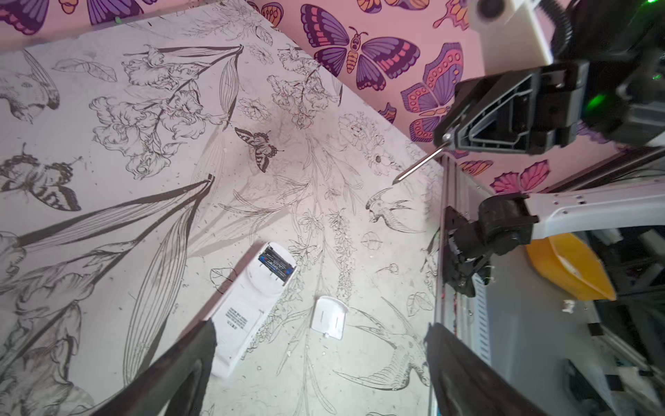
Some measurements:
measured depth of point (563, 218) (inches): 14.5
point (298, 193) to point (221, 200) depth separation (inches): 2.6
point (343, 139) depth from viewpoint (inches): 20.7
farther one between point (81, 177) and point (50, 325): point (81, 177)
